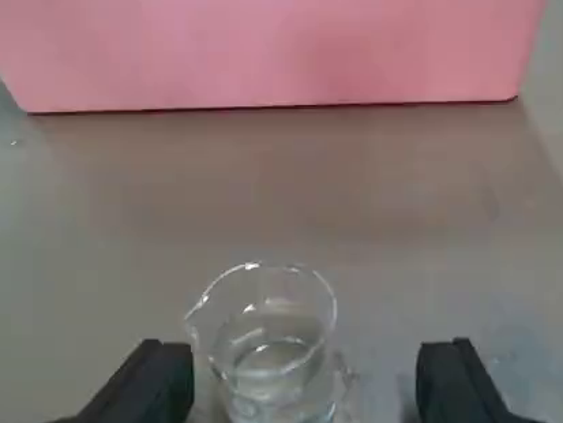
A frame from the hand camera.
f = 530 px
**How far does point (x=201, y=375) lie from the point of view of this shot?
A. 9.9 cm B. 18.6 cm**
B. 18.6 cm

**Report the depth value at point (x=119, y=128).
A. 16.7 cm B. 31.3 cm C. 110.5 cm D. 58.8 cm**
B. 31.3 cm

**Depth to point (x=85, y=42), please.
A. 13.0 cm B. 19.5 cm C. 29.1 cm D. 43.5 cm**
C. 29.1 cm

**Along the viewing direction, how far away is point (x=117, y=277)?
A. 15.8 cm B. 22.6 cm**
B. 22.6 cm

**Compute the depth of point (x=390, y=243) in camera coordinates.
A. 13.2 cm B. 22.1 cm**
B. 22.1 cm

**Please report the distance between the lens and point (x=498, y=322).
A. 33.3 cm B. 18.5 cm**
B. 18.5 cm

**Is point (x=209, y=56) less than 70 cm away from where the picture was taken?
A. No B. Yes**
B. Yes

